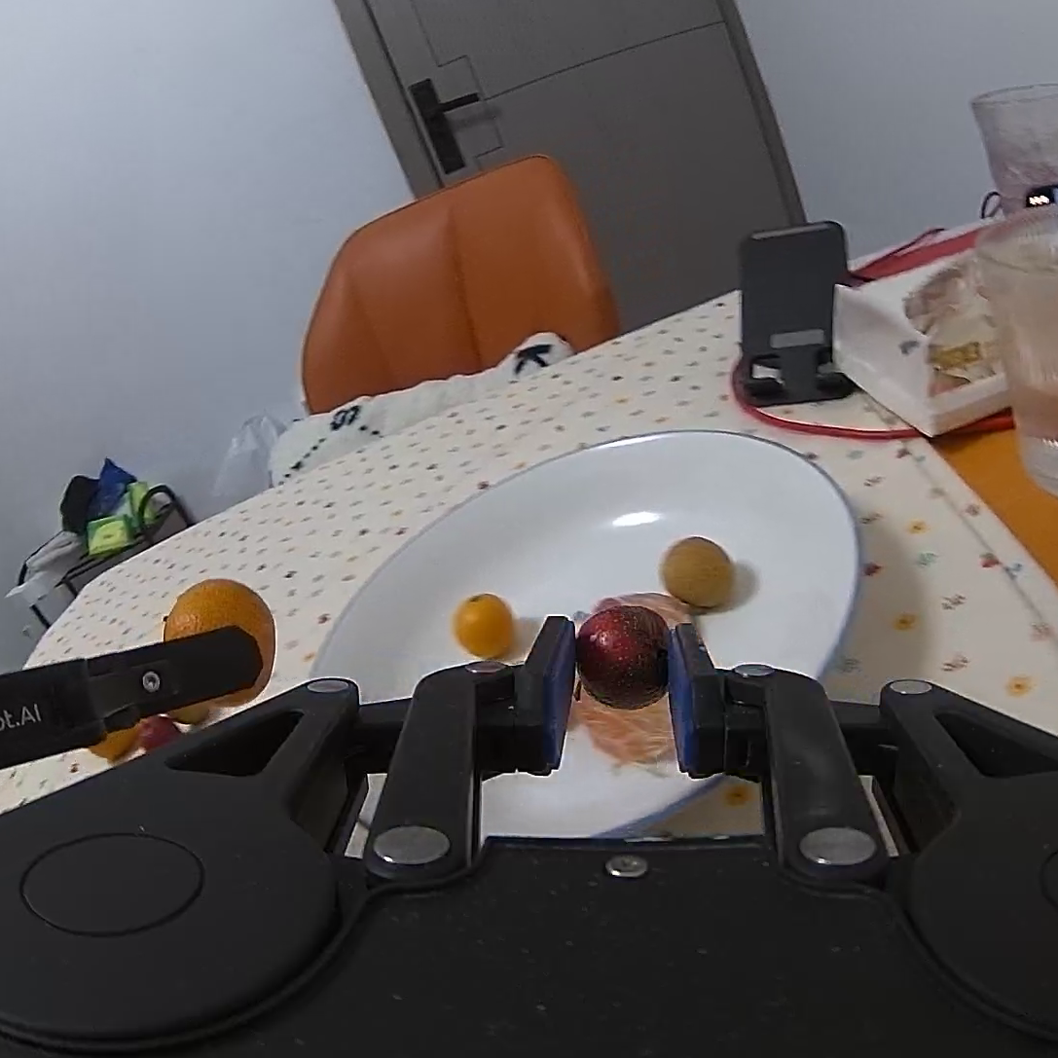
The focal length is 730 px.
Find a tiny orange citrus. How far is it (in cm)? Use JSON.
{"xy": [482, 624], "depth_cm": 27.0}
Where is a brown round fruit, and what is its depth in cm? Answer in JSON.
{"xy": [696, 570], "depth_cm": 25.2}
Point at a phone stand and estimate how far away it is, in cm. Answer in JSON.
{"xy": [791, 308], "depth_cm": 39.9}
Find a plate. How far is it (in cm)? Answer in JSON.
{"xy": [733, 492], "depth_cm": 28.5}
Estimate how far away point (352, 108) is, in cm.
149.1
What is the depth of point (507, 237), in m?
0.804
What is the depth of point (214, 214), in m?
1.525
